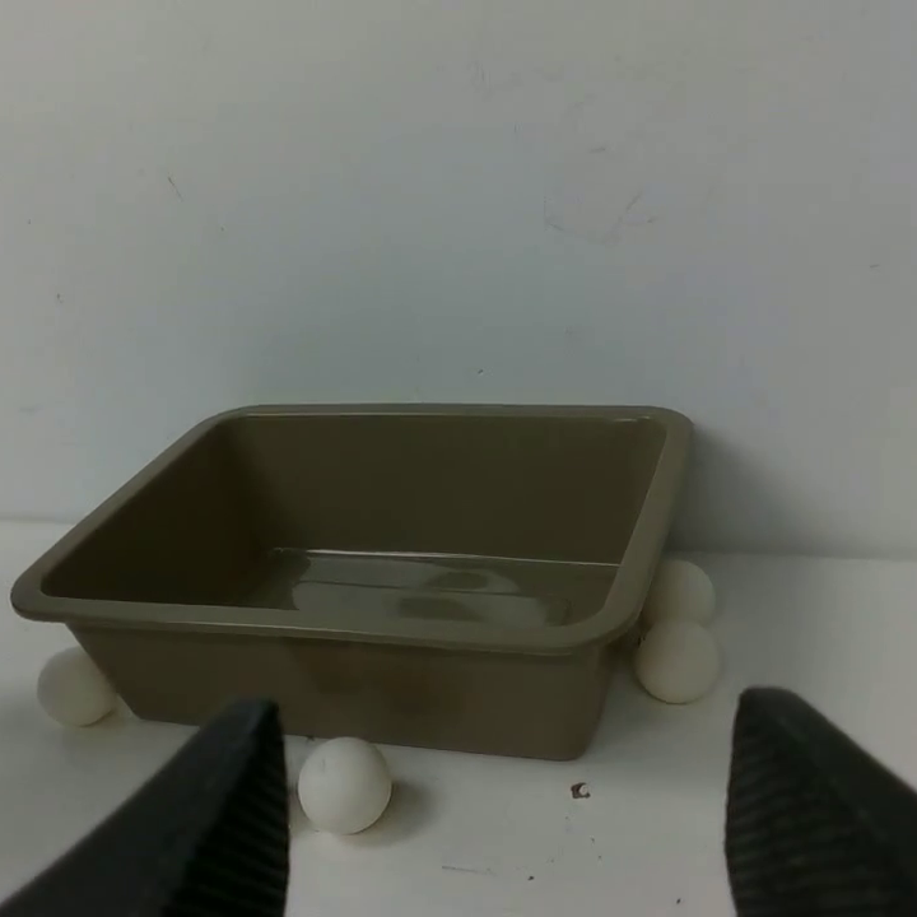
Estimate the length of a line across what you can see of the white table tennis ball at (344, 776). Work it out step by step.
True size ≈ 4.0 cm
Edge pixels: (344, 738), (344, 833)
Apparent size = 833 − 738 = 95 px
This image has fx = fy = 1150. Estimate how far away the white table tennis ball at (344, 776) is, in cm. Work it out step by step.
Depth = focal length × true size / apparent size = 1150 × 4.0 / 95 = 48.4 cm
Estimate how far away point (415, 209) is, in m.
0.635
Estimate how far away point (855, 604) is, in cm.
61.2
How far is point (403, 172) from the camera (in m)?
0.627
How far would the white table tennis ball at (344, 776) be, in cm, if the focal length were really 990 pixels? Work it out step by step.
Depth = focal length × true size / apparent size = 990 × 4.0 / 95 = 41.7 cm
